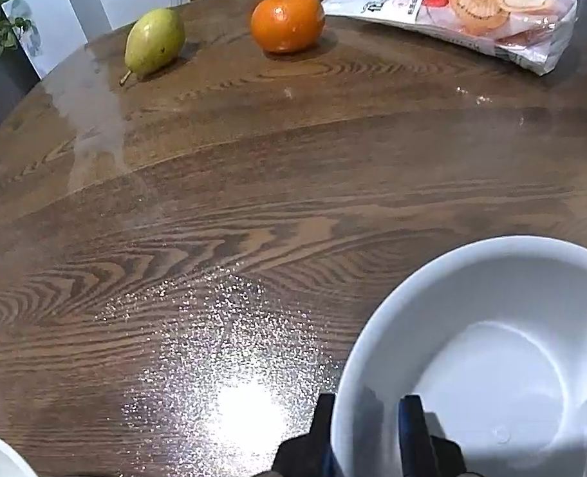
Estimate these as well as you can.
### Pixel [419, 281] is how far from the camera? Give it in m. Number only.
0.106

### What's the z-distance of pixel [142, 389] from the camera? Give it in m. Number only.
0.179

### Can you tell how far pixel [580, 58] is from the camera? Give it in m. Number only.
0.285

